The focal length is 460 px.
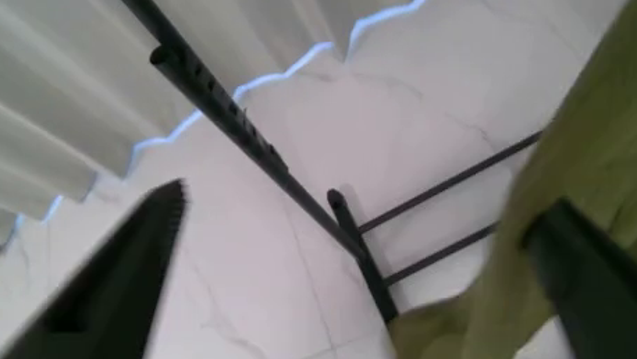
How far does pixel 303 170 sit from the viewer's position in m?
1.24

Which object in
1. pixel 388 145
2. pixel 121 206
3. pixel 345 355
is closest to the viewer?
pixel 345 355

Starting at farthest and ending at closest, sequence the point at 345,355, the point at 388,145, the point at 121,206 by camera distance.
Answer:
the point at 121,206 → the point at 388,145 → the point at 345,355

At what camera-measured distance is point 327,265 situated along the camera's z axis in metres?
1.10

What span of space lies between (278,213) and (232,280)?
21.2cm

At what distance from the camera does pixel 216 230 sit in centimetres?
125.7

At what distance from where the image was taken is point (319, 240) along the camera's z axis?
3.723 ft

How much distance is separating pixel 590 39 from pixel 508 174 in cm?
40.4

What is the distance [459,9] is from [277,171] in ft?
3.01

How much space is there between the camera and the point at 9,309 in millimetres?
1398

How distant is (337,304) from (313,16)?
76.9 centimetres

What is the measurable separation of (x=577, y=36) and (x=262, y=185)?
883 mm

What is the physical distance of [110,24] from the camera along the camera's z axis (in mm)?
1104

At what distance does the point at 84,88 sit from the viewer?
1.24m

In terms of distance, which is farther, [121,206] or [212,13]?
[121,206]

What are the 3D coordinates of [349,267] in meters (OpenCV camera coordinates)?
(0.074, 0.213, 1.075)

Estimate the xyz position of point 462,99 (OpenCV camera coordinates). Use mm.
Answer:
(364, -201, 1166)

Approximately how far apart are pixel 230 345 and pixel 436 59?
3.028 ft

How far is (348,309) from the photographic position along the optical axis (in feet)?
3.39

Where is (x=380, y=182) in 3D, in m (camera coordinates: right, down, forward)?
(0.154, 0.011, 1.144)

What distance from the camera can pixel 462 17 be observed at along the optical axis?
1.28m
